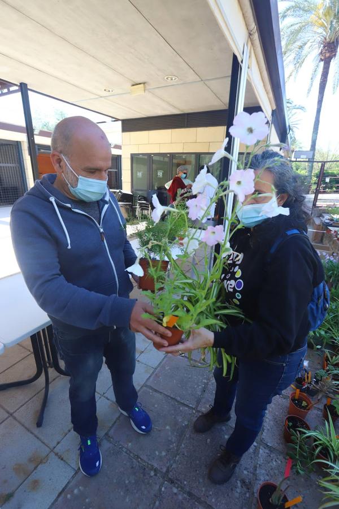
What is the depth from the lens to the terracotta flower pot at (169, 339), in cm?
87.4
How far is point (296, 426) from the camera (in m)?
1.584
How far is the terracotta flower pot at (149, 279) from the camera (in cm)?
158.0
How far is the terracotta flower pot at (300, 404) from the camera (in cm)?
170.9
